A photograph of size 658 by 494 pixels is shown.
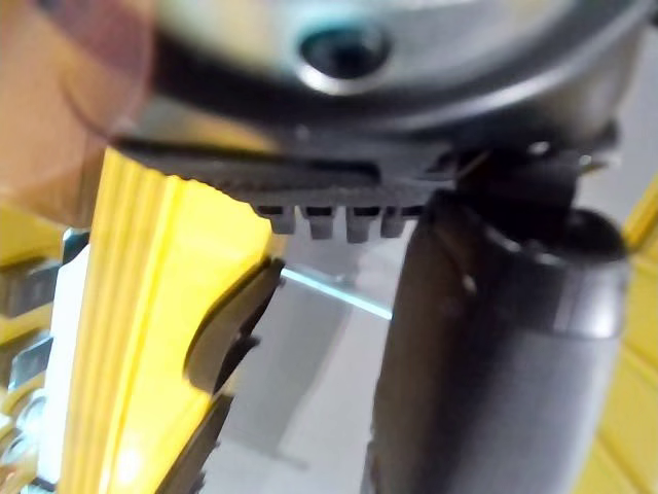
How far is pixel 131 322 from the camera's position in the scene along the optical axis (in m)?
0.21

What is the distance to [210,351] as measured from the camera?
1.121 ft

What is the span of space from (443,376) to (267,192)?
0.187 ft

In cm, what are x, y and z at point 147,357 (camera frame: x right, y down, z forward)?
(-16.3, 7.8, 25.7)

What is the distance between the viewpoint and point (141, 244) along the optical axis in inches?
7.29

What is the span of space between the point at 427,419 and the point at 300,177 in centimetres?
5.4

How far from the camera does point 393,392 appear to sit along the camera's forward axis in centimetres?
6.9

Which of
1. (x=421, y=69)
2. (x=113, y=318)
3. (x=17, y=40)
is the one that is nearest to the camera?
(x=421, y=69)

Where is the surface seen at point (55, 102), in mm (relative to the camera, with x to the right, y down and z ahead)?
(-119, -67, 125)

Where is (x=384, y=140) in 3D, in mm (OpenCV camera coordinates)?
(7, -20, 50)

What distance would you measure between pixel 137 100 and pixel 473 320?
65 millimetres

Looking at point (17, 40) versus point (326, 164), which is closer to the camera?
point (326, 164)

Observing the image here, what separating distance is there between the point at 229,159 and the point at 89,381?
26.2 cm

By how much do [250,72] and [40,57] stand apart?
0.271ft

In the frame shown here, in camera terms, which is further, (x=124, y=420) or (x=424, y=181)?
(x=124, y=420)

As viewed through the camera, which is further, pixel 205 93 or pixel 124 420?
pixel 124 420

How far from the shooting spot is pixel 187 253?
0.24m

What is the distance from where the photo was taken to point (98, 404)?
9.51 inches

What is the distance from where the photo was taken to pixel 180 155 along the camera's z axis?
6.1 centimetres

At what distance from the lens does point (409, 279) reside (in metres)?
0.06

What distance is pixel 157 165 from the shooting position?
67mm

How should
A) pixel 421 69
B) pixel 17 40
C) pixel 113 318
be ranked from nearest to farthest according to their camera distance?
1. pixel 421 69
2. pixel 17 40
3. pixel 113 318
